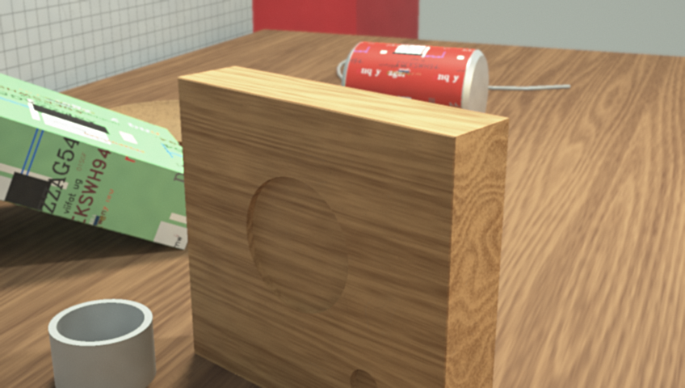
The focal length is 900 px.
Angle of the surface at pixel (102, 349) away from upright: 0°
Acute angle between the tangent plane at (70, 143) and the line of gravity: 1°
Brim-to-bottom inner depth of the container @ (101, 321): 0.023 metres
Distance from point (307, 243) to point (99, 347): 0.096 metres
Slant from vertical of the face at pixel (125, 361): 0°
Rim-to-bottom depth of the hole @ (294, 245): 0.003 metres
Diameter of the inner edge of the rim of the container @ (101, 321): 0.036 metres
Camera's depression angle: 19°
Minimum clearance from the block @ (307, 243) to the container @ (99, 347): 0.019 metres
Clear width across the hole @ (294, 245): 0.055 metres
